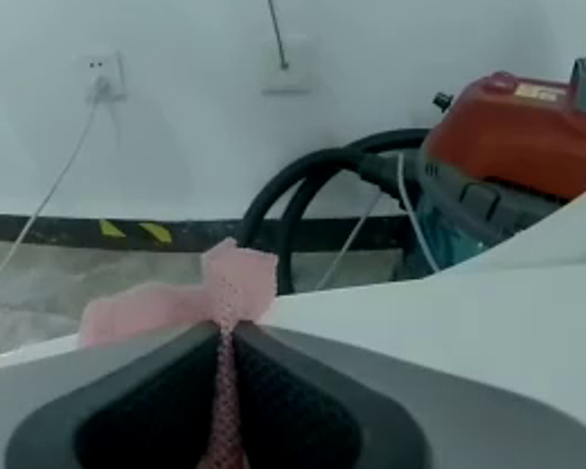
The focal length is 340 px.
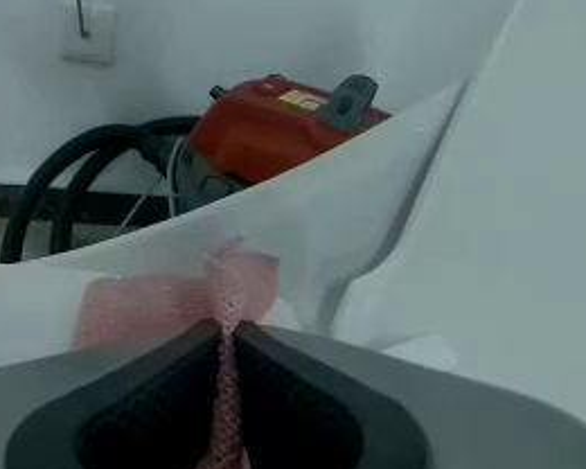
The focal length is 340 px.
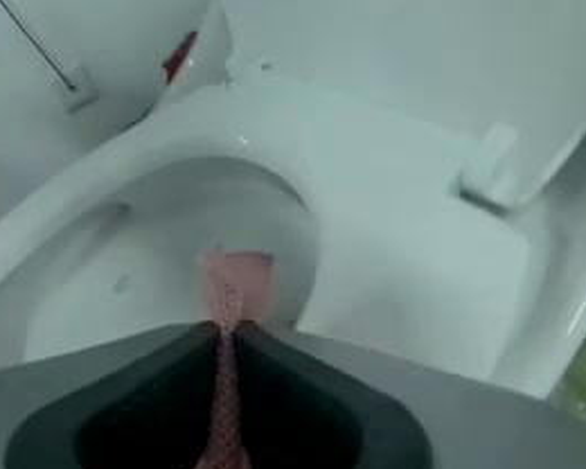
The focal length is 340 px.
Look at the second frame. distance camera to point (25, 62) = 0.409 m
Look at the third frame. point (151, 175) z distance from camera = 0.310 m
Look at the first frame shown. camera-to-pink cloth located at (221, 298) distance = 0.119 m
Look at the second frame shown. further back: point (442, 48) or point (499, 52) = point (442, 48)
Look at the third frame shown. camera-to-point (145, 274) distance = 0.364 m
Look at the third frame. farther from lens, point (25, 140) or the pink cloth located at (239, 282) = point (25, 140)
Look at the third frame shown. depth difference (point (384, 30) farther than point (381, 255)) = 0.039 m
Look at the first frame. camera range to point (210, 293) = 0.119 m
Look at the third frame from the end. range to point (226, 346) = 0.111 m
